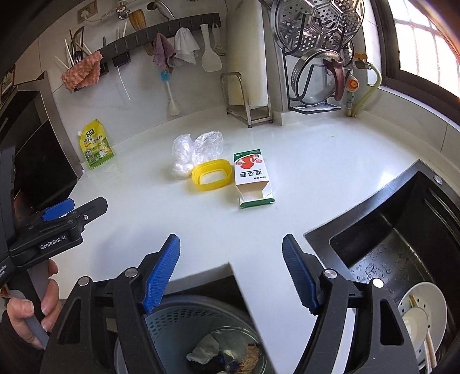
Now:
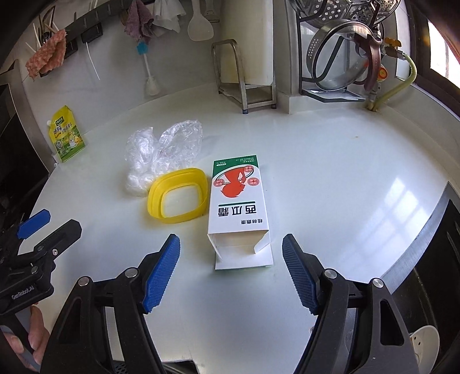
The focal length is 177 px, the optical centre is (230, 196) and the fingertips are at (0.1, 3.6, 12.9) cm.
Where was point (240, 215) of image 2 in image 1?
[253, 175]
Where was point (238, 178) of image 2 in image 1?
[249, 160]
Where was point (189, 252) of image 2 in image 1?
[222, 202]
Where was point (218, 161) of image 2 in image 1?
[236, 153]
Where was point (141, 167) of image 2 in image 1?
[185, 158]
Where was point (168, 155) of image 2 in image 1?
[201, 152]
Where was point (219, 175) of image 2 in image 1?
[238, 160]
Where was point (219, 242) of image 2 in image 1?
[242, 190]
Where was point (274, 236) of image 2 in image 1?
[273, 189]
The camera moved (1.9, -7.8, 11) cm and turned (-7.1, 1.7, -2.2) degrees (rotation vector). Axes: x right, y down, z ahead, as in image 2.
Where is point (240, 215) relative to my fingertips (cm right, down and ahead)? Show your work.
In image 1: (253, 175)
Lens distortion: small
With the camera's turn undone = (253, 175) rotated by (7.1, -1.7, 2.2) degrees = (249, 153)
Parallax in y = 153 - 215 = -62 px
Pixels from centre = 153 - 196 = -43 px
Depth = (focal length * move down - pixels from centre * move ahead) / parallax = (177 * (-7.8) - (-43) * 11) / (-62) = (-1380.6 - (-473)) / (-62) = -907.6 / (-62) = 14.6 cm
Right of the camera = (x - centre x) * depth / focal length = (240 - 230) * 14.6 / 177 = 0.8 cm
Down from the camera = (y - centre y) * depth / focal length = (215 - 196) * 14.6 / 177 = 1.6 cm
Offset = (right, down, depth) - fingertips = (0.8, 1.6, 14.6) - (0.1, 3.6, 12.9) = (0.7, -2.0, 1.7) cm
Between the fingers? no
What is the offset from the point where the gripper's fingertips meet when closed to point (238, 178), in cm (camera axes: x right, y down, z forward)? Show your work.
In image 1: (249, 160)
Lens distortion: small
With the camera's turn undone = (249, 160) rotated by (7.1, -1.7, 2.2) degrees = (246, 137)
Parallax in y = 137 - 178 = -41 px
Pixels from centre = 137 - 196 = -59 px
Depth = (focal length * move down - pixels from centre * move ahead) / parallax = (177 * (-7.8) - (-59) * 11) / (-41) = (-1380.6 - (-649)) / (-41) = -731.6 / (-41) = 17.8 cm
Right of the camera = (x - centre x) * depth / focal length = (238 - 230) * 17.8 / 177 = 0.8 cm
Down from the camera = (y - centre y) * depth / focal length = (178 - 196) * 17.8 / 177 = -1.8 cm
Offset = (right, down, depth) - fingertips = (0.8, -1.8, 17.8) - (0.1, 3.6, 12.9) = (0.7, -5.4, 4.9) cm
Between the fingers? no
